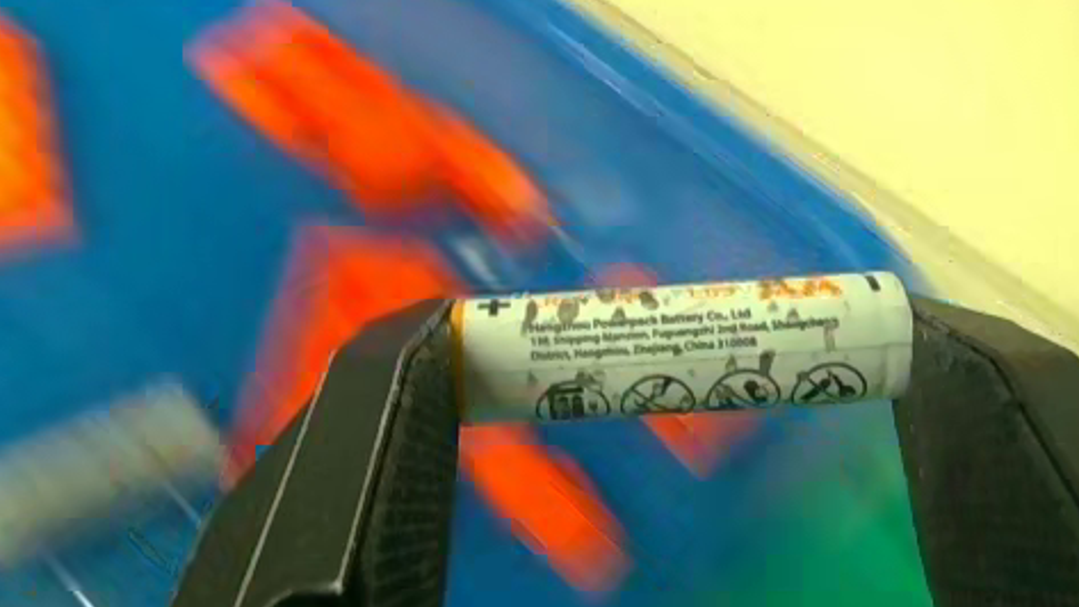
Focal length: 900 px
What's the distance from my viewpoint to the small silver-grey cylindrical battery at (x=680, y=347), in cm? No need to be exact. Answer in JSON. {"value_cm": 9}
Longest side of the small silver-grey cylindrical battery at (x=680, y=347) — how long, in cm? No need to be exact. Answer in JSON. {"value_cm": 5}
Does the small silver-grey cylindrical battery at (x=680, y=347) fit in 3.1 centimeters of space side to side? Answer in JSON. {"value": true}
